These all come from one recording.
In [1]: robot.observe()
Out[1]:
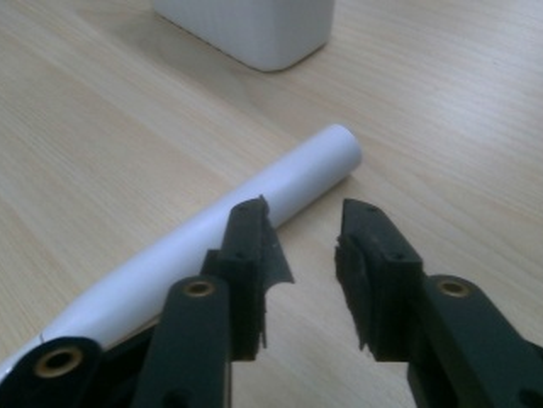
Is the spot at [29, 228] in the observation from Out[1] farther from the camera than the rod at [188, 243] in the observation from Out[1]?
yep
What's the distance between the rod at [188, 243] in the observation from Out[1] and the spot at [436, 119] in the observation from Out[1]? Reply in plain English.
The vector from the rod at [188, 243] in the observation from Out[1] to the spot at [436, 119] in the observation from Out[1] has a length of 15.4 centimeters.
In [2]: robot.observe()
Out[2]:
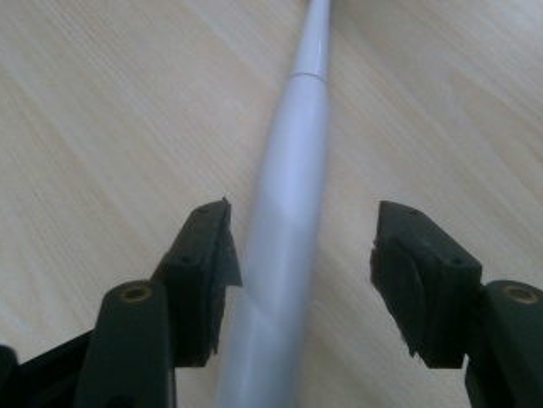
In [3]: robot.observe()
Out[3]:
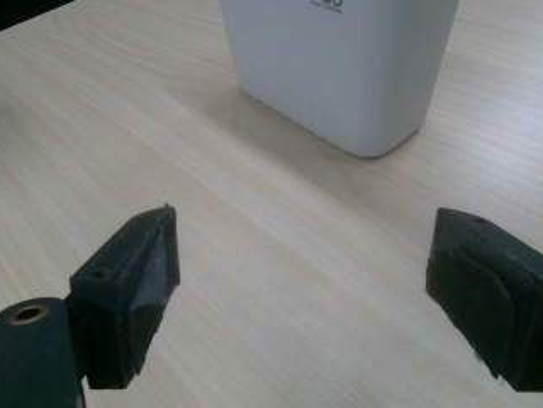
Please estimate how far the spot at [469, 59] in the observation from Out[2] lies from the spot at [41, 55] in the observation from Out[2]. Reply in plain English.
The spot at [469, 59] in the observation from Out[2] and the spot at [41, 55] in the observation from Out[2] are 19.5 centimeters apart.
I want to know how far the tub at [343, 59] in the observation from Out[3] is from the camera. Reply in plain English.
The tub at [343, 59] in the observation from Out[3] has a depth from the camera of 19.0 centimeters.
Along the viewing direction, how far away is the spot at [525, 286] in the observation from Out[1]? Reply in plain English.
The spot at [525, 286] in the observation from Out[1] is at a depth of 15.4 centimeters.
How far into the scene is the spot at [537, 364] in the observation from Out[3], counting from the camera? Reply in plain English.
The camera is separated from the spot at [537, 364] in the observation from Out[3] by 6.9 centimeters.
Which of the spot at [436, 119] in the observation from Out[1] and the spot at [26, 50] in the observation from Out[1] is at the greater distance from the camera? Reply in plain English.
Of the spot at [436, 119] in the observation from Out[1] and the spot at [26, 50] in the observation from Out[1], the one sitting further away is the spot at [26, 50] in the observation from Out[1].
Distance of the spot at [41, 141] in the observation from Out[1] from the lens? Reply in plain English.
The distance from the camera to the spot at [41, 141] in the observation from Out[1] comes out to 21.5 centimeters.
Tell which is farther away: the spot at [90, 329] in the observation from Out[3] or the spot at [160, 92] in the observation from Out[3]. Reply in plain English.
Between the spot at [90, 329] in the observation from Out[3] and the spot at [160, 92] in the observation from Out[3], the greater distance from the camera belongs to the spot at [160, 92] in the observation from Out[3].
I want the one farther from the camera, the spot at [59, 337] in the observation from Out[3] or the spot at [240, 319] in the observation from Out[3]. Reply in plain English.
Of the two, the spot at [59, 337] in the observation from Out[3] and the spot at [240, 319] in the observation from Out[3], the farther is the spot at [240, 319] in the observation from Out[3].
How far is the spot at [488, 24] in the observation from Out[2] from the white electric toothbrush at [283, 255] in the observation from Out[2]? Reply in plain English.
The Euclidean distance from the spot at [488, 24] in the observation from Out[2] to the white electric toothbrush at [283, 255] in the observation from Out[2] measures 14.6 centimeters.
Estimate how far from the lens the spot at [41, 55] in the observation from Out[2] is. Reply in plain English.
Relative to the camera, the spot at [41, 55] in the observation from Out[2] sits at a depth of 16.6 centimeters.
